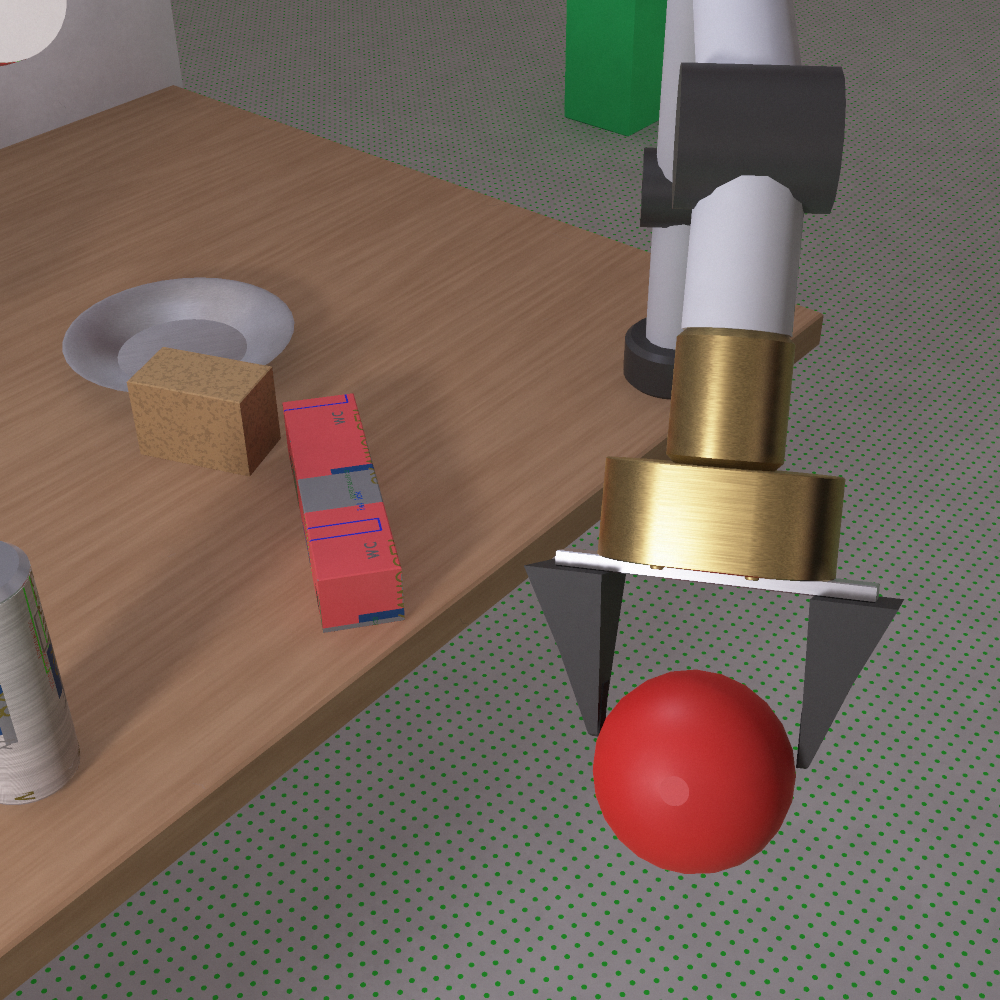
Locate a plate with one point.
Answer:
(176,323)

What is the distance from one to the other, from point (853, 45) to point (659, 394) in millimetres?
2771

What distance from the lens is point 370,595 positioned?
0.796 meters

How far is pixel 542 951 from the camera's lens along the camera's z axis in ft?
4.594

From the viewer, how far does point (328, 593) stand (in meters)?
0.788

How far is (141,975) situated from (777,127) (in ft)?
3.813

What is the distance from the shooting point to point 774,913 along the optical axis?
4.705 ft

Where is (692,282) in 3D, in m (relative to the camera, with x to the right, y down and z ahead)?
(0.069, -0.078, 0.508)

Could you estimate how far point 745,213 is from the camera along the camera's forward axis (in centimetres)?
49.5

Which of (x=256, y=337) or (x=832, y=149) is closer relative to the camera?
(x=832, y=149)

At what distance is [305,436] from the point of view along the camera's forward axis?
892mm

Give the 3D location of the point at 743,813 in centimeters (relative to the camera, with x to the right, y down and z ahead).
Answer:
(8.4, 10.8, 48.8)

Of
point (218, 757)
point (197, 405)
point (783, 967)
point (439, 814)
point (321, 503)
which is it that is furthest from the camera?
point (439, 814)

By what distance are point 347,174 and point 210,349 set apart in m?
0.326

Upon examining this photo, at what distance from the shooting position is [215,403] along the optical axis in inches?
35.34

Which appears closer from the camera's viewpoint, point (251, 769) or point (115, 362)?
point (251, 769)

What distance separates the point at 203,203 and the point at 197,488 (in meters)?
0.430

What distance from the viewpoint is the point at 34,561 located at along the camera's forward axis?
858 millimetres
